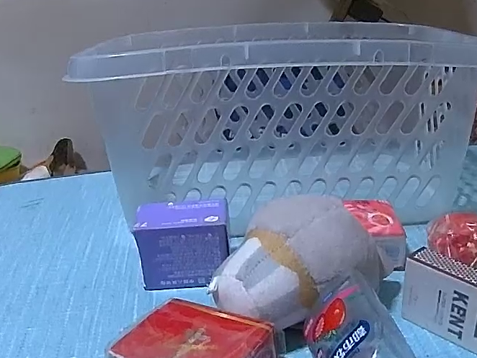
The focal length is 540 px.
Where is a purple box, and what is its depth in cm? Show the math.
Pixel: (183, 243)
Endpoints: (137, 247), (228, 241)
Size in the image = sqrt((228 - 137)^2 + (247 - 241)^2) = 91 px
Physical size: about 5.1 cm
Distance = focal length * physical size / size in the image = 540 * 5.1 / 91 = 30.3 cm
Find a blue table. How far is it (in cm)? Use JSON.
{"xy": [17, 278], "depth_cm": 31.7}
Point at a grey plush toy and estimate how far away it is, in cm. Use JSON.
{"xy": [298, 260], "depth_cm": 24.0}
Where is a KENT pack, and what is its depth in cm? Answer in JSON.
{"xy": [460, 314], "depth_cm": 24.3}
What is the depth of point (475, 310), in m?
0.24
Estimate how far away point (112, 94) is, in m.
0.29
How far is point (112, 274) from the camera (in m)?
0.32
